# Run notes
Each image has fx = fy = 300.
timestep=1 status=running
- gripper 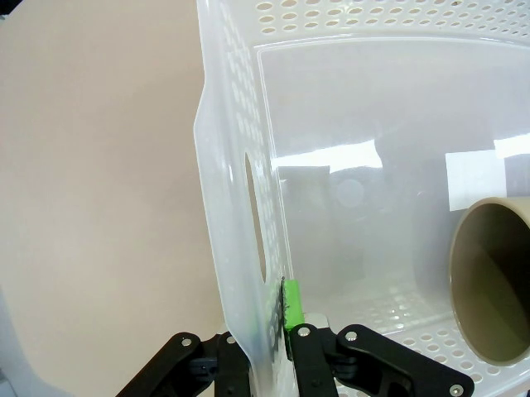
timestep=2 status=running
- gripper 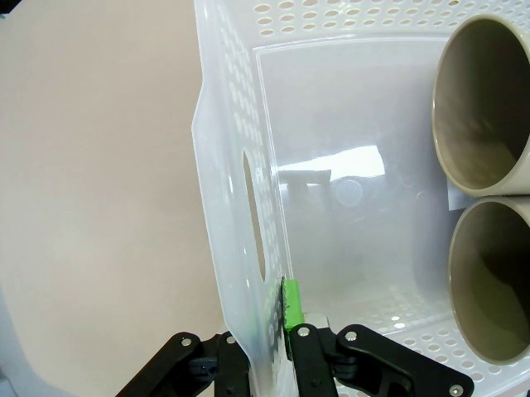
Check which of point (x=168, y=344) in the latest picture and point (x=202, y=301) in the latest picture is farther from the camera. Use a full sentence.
Depth comparison of point (x=168, y=344) in the latest picture and point (x=202, y=301) in the latest picture: the farther is point (x=202, y=301) in the latest picture.
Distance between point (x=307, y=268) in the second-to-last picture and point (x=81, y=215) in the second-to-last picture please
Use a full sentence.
In the real scene, point (x=307, y=268) in the second-to-last picture and point (x=81, y=215) in the second-to-last picture are separated by 21.2 cm, point to point.
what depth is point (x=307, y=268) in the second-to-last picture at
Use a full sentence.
The distance between the lens and point (x=307, y=268) in the second-to-last picture is 19.5 cm.
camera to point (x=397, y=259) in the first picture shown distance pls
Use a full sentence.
The camera sees point (x=397, y=259) in the first picture shown at a depth of 18.4 cm.
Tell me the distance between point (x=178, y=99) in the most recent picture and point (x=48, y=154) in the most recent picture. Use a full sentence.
The actual distance between point (x=178, y=99) in the most recent picture and point (x=48, y=154) in the most recent picture is close to 16.7 cm.
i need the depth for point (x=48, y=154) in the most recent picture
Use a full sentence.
Measured from the camera, point (x=48, y=154) in the most recent picture is 25.5 cm away.
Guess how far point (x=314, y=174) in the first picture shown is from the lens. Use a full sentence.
The range from the camera to point (x=314, y=174) in the first picture shown is 18.7 cm.
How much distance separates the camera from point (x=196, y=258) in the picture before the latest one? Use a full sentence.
The distance from the camera to point (x=196, y=258) in the picture before the latest one comes out to 22.5 cm.
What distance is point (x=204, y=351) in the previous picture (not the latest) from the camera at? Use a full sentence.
Looking through the camera, point (x=204, y=351) in the previous picture (not the latest) is about 9.4 cm away.
